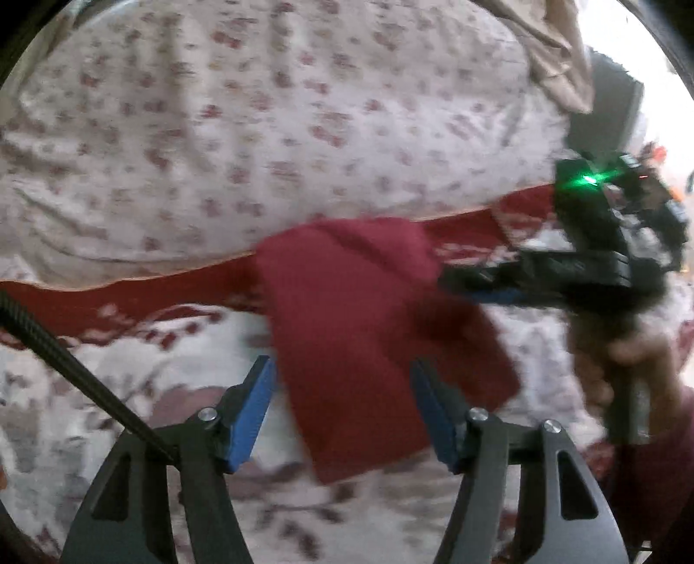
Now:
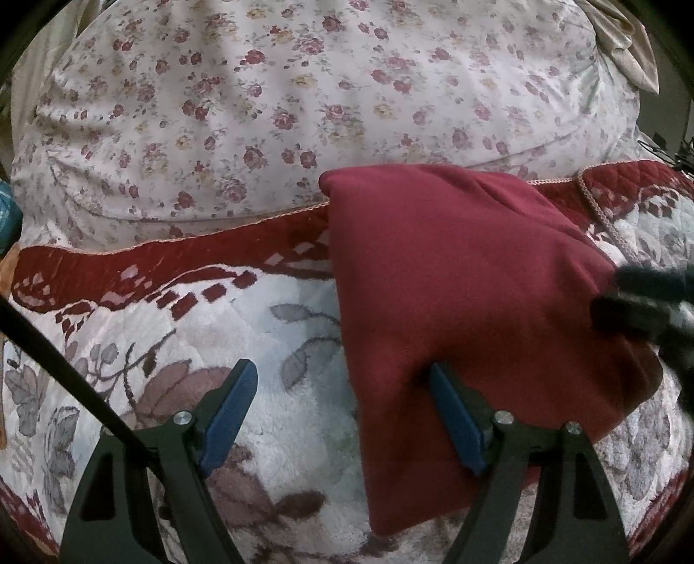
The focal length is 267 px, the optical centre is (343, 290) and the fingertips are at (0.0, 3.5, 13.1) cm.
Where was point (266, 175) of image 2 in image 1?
[222, 223]
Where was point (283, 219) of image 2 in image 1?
[237, 262]
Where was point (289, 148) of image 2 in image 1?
[241, 200]
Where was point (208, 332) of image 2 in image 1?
[195, 360]
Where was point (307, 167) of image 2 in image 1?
[256, 216]
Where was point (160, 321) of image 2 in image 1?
[150, 354]
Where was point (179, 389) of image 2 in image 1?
[182, 407]
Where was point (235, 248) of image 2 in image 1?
[200, 289]
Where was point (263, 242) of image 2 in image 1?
[224, 283]
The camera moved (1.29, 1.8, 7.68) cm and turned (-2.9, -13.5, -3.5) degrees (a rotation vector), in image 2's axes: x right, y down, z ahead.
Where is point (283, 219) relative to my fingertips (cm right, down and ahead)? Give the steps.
Match in image 1: (237, 262)
Lens distortion: small
With the camera's turn undone = (237, 262) rotated by (2.9, 13.5, 3.5) degrees = (306, 246)
Disparity in y = 246 - 219 = 27 px
Pixels from centre = 246 - 290 = -44 px
Depth = (focal length * move down - pixels from centre * move ahead) / disparity = (267 * 1.8 - (-44) * 7.68) / 27 = (480.6 - (-337.92)) / 27 = 818.52 / 27 = 30.3 cm
Right of the camera ~ -7.2 cm
Down from the camera ~ -8.4 cm
Offset = (right, down, depth) - fingertips = (-7.2, -8.4, 30.3) - (0.0, 3.5, 13.1) = (-7.2, -11.9, 17.2) cm
Is that point where the fingertips would close? no
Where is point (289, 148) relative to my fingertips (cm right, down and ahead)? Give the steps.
Match in image 1: (241, 200)
Lens distortion: too large to triangulate
Depth by eye ~ 28.0 cm
Right of the camera ~ -6.3 cm
Down from the camera ~ -16.9 cm
Offset = (right, down, depth) - fingertips = (-6.3, -16.9, 28.0) - (0.0, 3.5, 13.1) = (-6.3, -20.4, 14.9) cm
Is that point where the fingertips would close? no
